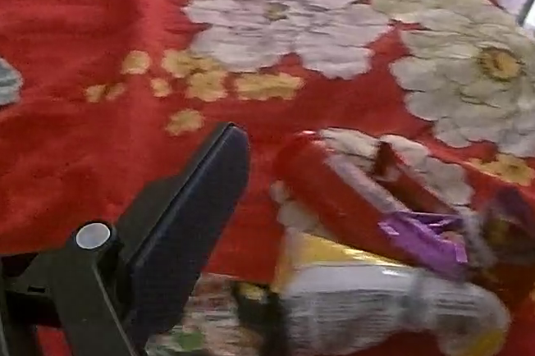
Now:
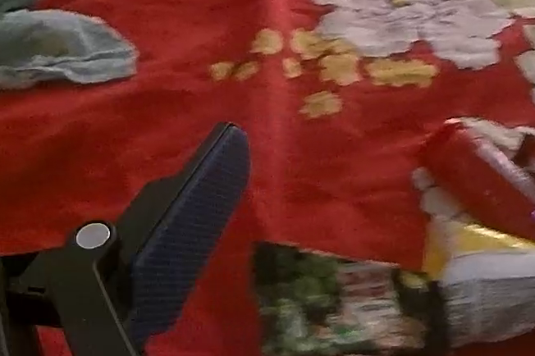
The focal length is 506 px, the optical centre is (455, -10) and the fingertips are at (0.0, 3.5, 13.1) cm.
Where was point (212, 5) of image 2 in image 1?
[93, 30]
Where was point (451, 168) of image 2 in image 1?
[304, 180]
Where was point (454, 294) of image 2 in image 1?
[293, 306]
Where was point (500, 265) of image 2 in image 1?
[337, 278]
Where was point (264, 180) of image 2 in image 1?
[120, 195]
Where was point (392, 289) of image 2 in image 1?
[231, 300]
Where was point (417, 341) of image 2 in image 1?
[253, 352]
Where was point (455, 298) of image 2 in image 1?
[294, 311]
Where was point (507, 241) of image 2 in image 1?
[352, 253]
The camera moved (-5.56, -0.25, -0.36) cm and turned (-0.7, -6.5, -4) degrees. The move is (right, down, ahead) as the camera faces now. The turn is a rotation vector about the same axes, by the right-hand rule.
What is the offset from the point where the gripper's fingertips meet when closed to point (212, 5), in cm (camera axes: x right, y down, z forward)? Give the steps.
In image 1: (93, 30)
Lens distortion: too large to triangulate
Depth ≈ 32.2 cm
Right of the camera ≈ -16.8 cm
Down from the camera ≈ 1.0 cm
From the fingertips = (right, down, depth) − fingertips = (-16.8, 1.0, 32.2) − (0.0, 3.5, 13.1) = (-16.8, -2.5, 19.1) cm
Between the fingers? no
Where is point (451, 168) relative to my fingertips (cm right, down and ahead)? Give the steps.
In image 1: (304, 180)
Lens distortion: too large to triangulate
Depth ≈ 25.2 cm
Right of the camera ≈ -0.2 cm
Down from the camera ≈ 9.3 cm
From the fingertips = (right, down, depth) − fingertips = (-0.2, 9.3, 25.2) − (0.0, 3.5, 13.1) = (-0.2, 5.8, 12.1) cm
Between the fingers? no
